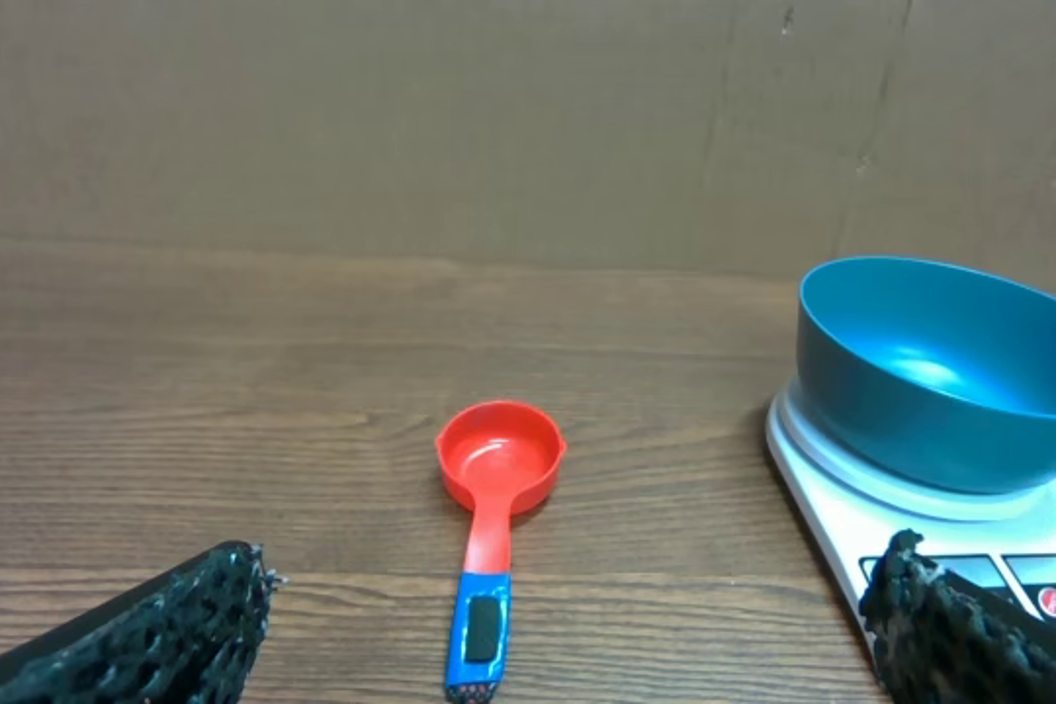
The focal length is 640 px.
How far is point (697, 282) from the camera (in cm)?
60.5
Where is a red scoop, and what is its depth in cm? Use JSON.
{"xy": [499, 442], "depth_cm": 35.9}
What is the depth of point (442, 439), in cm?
32.9
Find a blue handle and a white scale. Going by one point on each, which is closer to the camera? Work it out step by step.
Blue handle: pixel (482, 613), depth ≈ 26.0 cm
White scale: pixel (1025, 540), depth ≈ 30.8 cm
Comparison: 26.0 < 30.8
Answer: blue handle
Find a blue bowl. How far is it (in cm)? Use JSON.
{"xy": [972, 382], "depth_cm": 38.8}
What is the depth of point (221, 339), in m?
0.455
